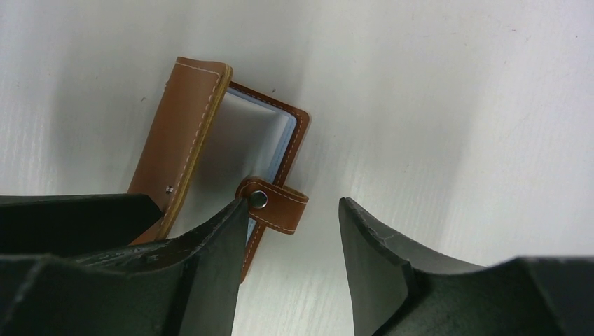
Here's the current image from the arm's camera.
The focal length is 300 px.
(1) Tell me the distance from the camera to the spot at pixel (238, 104).
(1) 47 mm (2) 25 mm (3) 164 mm (4) 88 mm
Solution: 3
(2) Tell me the distance from the camera to the spot at pixel (341, 300).
(1) 176 mm (2) 84 mm (3) 40 mm (4) 369 mm
Solution: 1
(3) Tell me the distance from the camera to the spot at pixel (355, 28).
(1) 163 mm (2) 94 mm
Solution: 1
(4) Tell me the distance from the camera to the spot at pixel (80, 36).
(1) 75 mm (2) 158 mm (3) 109 mm (4) 229 mm
Solution: 2
(5) Tell me the distance from the camera to the spot at pixel (260, 171).
(1) 76 mm (2) 167 mm
Solution: 2
(6) Tell me the distance from the camera to the spot at pixel (108, 220).
(1) 17 mm (2) 62 mm (3) 119 mm (4) 32 mm
Solution: 3
